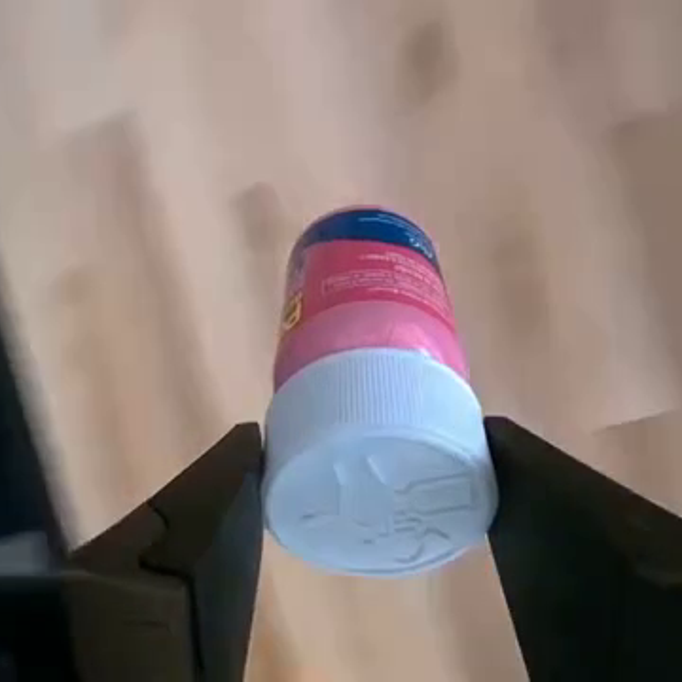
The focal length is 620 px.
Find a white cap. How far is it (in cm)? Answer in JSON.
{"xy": [381, 482], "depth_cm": 8.8}
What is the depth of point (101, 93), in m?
0.323
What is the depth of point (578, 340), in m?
0.305
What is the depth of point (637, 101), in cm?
29.6
